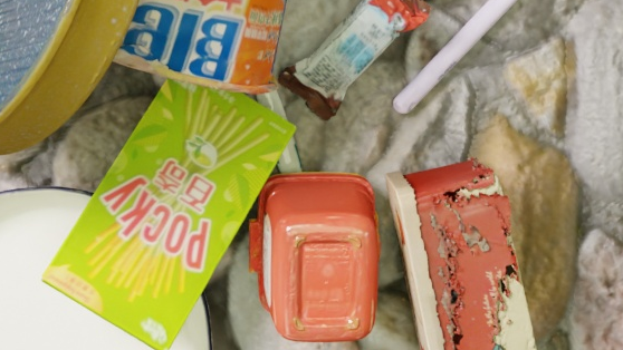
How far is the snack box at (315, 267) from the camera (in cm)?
61.9
